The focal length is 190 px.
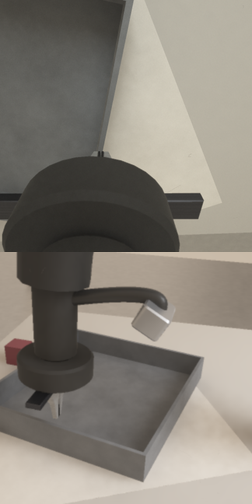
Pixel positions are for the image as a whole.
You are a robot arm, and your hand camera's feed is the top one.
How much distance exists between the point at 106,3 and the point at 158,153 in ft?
0.51

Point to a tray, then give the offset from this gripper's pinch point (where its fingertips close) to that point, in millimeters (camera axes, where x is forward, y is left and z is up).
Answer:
(25,91), offset (20, 74, 55)

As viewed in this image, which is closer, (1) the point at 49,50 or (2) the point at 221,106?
(1) the point at 49,50

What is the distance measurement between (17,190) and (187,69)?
24.0cm

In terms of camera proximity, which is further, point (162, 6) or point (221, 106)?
point (221, 106)

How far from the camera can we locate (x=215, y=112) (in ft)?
0.66

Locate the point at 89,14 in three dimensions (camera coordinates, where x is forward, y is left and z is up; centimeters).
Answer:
(14.6, 2.9, 8.7)

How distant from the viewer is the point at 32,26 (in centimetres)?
14.7

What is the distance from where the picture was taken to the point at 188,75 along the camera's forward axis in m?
0.18

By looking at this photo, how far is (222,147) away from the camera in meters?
0.22

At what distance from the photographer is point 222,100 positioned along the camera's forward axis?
19.4 cm

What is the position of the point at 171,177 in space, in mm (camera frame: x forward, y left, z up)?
(240, -56, -64)

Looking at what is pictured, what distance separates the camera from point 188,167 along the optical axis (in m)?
0.23

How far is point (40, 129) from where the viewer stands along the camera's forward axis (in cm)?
19.2

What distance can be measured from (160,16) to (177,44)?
27mm

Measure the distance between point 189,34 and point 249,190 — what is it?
21.6cm

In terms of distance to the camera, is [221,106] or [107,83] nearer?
[107,83]

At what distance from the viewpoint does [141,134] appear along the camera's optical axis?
20.6cm
